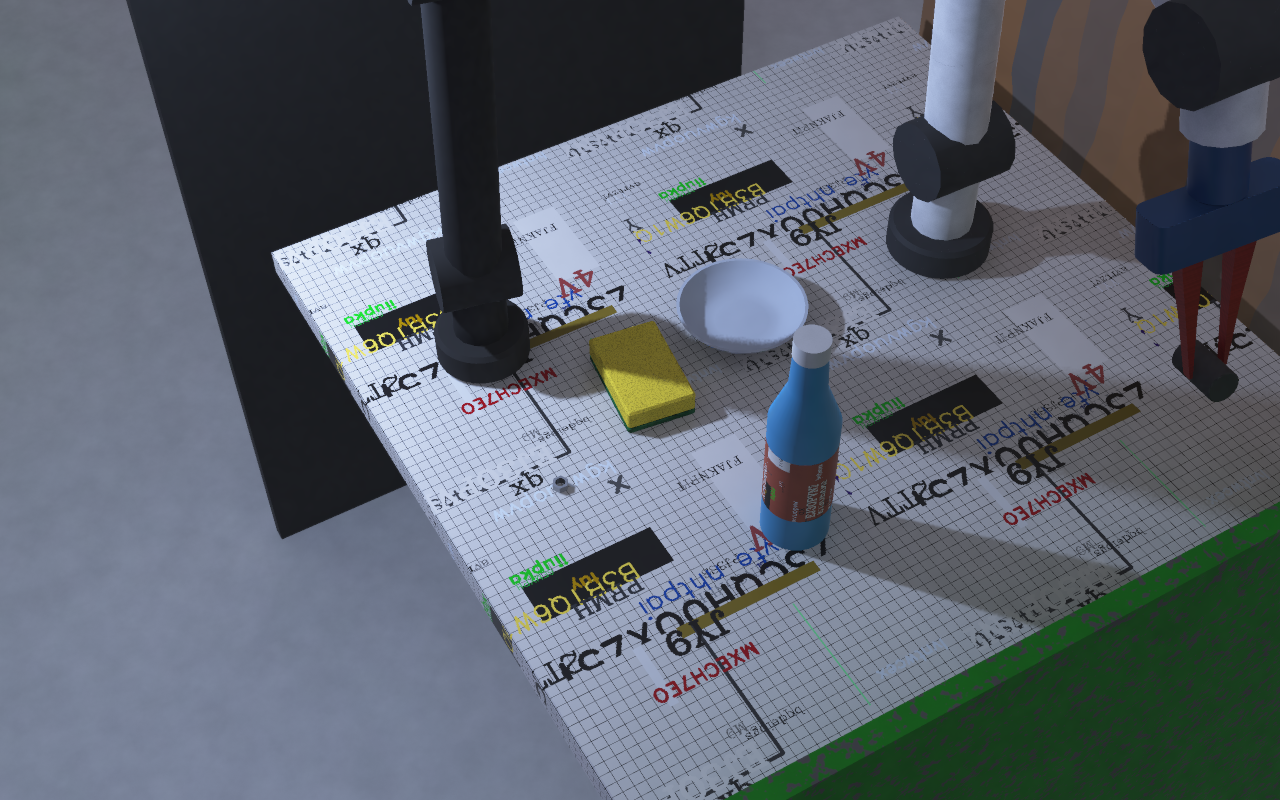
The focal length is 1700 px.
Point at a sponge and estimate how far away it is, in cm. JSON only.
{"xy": [642, 376], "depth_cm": 153.7}
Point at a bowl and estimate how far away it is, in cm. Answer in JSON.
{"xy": [742, 305], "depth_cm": 162.6}
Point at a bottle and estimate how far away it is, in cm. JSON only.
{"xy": [802, 447], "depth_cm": 133.7}
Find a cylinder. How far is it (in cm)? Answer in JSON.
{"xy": [1209, 373], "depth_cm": 135.0}
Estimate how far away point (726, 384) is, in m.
1.56
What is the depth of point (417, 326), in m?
1.62
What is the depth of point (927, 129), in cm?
154.9
